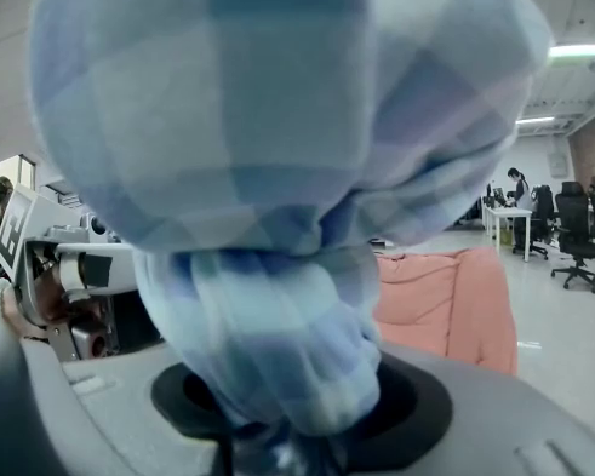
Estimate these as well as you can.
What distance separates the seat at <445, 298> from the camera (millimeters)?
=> I'd say 467 millimeters.
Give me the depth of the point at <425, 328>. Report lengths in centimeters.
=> Somewhere near 48.0 centimeters.
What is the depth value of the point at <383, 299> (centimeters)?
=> About 58.8 centimeters from the camera.
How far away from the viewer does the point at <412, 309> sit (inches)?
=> About 20.5 inches from the camera.
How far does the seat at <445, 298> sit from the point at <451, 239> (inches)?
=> Around 173.0 inches, point to point.
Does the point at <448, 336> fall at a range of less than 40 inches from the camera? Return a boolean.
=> true
